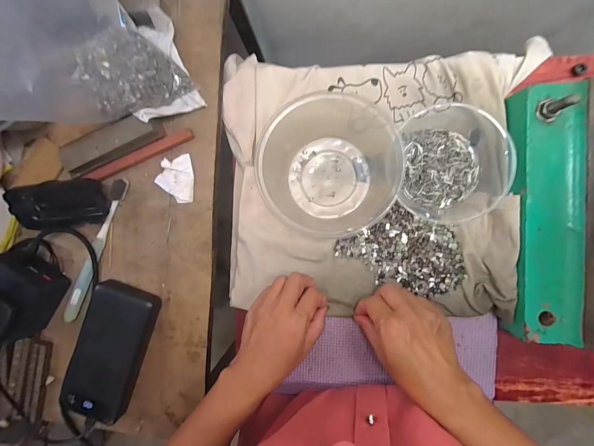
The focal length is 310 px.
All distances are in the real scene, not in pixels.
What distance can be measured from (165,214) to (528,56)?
1.499 ft

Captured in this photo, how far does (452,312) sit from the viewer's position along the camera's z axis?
0.36 meters

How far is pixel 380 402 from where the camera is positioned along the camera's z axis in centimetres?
32.2

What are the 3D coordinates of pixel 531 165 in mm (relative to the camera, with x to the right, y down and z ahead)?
(233, -57, 312)

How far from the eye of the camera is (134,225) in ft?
1.23

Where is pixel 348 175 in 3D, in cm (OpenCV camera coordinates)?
(6.3, -5.8, 38.3)

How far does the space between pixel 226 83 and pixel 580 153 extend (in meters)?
0.38

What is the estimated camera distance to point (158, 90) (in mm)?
330

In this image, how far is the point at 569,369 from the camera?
37.0cm

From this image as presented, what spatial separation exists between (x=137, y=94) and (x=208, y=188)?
117mm

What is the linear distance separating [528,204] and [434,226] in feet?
0.29

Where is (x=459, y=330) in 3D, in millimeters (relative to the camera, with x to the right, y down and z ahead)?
(191, 126, 370)

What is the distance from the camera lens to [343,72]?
0.38 m

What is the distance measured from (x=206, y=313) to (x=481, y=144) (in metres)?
0.37

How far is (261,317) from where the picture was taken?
334mm

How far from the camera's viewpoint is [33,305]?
0.34 metres

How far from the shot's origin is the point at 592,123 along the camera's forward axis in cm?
29.5

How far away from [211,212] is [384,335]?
230 millimetres
